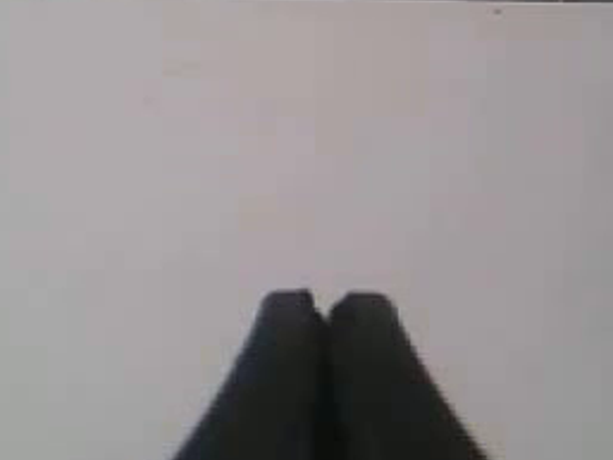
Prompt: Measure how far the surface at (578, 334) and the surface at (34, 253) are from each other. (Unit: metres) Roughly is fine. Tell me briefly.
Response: Straight line: 0.22 m.

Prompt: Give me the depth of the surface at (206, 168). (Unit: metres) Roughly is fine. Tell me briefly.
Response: I'd say 0.55 m.

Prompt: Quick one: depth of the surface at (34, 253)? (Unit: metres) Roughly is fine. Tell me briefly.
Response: Somewhere near 0.49 m.

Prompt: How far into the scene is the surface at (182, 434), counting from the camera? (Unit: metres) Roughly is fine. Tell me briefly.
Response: I'd estimate 0.40 m.

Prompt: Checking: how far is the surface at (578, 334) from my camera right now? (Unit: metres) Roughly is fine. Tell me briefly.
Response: Somewhere near 0.44 m.

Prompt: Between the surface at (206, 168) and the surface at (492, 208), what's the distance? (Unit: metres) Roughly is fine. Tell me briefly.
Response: Best guess: 0.13 m.

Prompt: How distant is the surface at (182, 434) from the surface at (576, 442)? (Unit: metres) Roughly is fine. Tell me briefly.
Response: Best guess: 0.13 m.

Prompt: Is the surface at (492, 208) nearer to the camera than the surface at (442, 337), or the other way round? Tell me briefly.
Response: Should be the surface at (442, 337).

